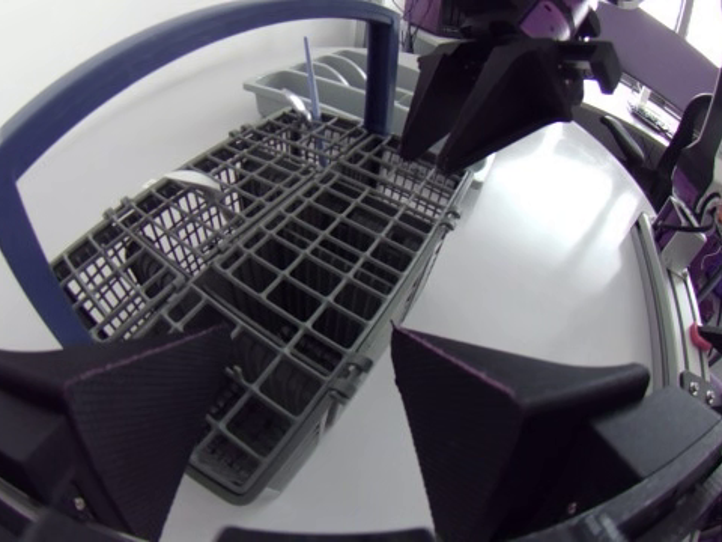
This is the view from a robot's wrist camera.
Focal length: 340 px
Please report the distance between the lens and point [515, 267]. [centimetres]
32.7 centimetres.
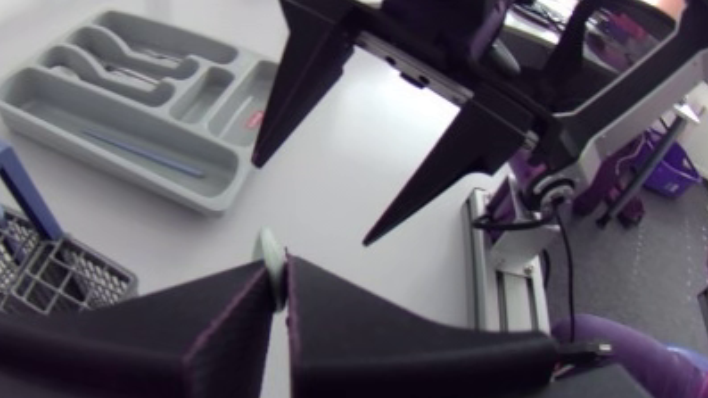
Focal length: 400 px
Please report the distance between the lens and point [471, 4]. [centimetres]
15.3 centimetres.
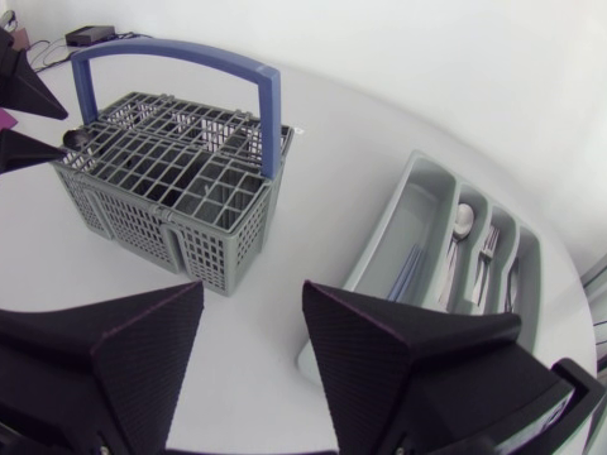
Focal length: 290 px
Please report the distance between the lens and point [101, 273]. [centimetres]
26.3 centimetres.
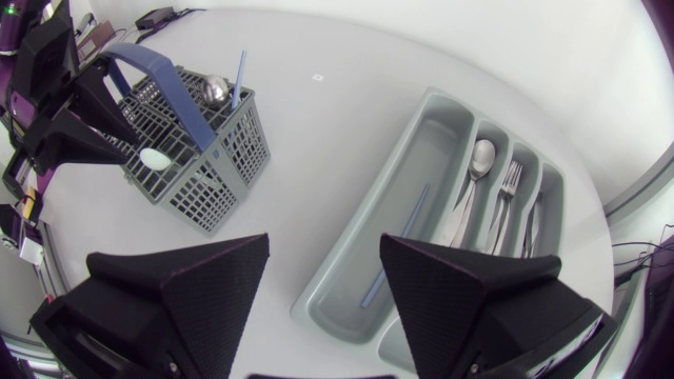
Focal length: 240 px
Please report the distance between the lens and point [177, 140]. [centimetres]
19.5 centimetres.
